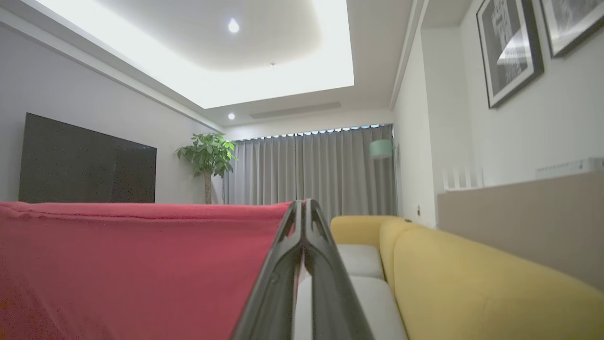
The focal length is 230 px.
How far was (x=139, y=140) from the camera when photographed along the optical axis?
8.884ft

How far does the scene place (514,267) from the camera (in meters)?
0.521

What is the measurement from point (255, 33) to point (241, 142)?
218.5cm

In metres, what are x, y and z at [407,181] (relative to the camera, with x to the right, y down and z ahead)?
(1.192, -0.087, 2.630)

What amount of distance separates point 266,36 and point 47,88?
78.57 inches

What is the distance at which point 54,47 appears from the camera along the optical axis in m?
1.882

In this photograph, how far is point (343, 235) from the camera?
295.7 centimetres

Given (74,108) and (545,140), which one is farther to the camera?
(74,108)

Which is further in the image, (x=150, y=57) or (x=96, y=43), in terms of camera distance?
(x=150, y=57)

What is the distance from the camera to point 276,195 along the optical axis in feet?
13.119

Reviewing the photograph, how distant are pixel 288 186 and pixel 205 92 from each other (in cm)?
189.5

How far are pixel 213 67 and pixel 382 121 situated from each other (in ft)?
8.267

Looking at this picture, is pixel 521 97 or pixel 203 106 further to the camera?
pixel 203 106

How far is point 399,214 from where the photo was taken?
132.35 inches

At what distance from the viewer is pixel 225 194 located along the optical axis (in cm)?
425.3

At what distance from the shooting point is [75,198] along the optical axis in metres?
1.959

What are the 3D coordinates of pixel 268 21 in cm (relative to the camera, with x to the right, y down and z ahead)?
(-31.8, -156.6, 214.7)

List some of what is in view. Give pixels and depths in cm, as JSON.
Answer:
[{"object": "yellow sofa", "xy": [448, 274], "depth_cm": 60.9}]
